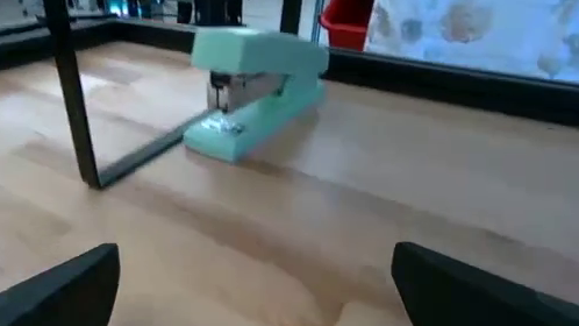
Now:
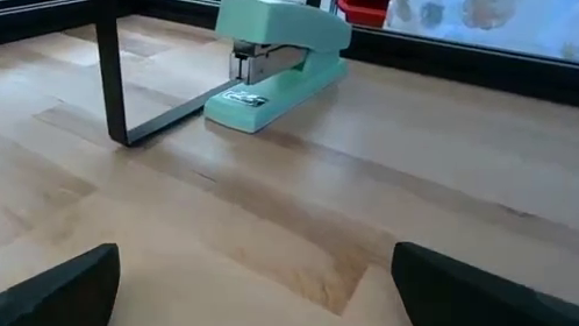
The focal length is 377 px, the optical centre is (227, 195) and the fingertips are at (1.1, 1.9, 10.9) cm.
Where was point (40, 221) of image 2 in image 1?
[12, 264]
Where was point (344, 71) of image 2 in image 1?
[324, 95]
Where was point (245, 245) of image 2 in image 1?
[227, 284]
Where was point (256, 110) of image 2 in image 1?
[236, 138]
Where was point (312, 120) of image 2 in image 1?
[293, 147]
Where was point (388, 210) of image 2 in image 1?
[370, 240]
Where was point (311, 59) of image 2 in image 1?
[289, 85]
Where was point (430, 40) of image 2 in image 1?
[408, 61]
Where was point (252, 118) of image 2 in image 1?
[232, 146]
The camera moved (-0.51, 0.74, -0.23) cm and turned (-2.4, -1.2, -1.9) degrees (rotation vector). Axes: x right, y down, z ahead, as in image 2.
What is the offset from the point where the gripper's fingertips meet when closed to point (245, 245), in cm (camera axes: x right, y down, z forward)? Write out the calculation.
Match in image 1: (227, 284)
Lens distortion: small
Without the rotation = (227, 284) rotated by (2.4, 1.2, 1.9) degrees = (232, 268)
Disparity in y = 268 - 245 = 23 px
Pixels from centre = 268 - 195 = 73 px
Depth = (focal length · move down - pixels from centre · move ahead) / disparity = (377 · 0.74 - 73 · (-0.23)) / 23 = (278.98 - (-16.79)) / 23 = 295.77 / 23 = 12.9 cm
Right of the camera = (x - centre x) · depth / focal length = (245 - 227) · 12.9 / 377 = 0.6 cm
Down from the camera = (y - centre y) · depth / focal length = (245 - 195) · 12.9 / 377 = 1.7 cm
From the fingertips = (right, down, depth) - fingertips = (0.6, 1.7, 12.9) - (1.1, 1.9, 10.9) = (-0.5, -0.2, 2.0) cm
Between the fingers? no
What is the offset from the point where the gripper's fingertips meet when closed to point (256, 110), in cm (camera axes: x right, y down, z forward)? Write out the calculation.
Match in image 1: (236, 138)
Lens distortion: small, but there's too little parallax to triangulate reliably
Depth ≈ 19.8 cm
Right of the camera = (x - centre x) · depth / focal length = (256 - 227) · 19.8 / 377 = 1.5 cm
Down from the camera = (y - centre y) · depth / focal length = (110 - 195) · 19.8 / 377 = -4.5 cm
From the fingertips = (right, down, depth) - fingertips = (1.5, -4.5, 19.8) - (1.1, 1.9, 10.9) = (0.4, -6.4, 8.9) cm
Between the fingers? no
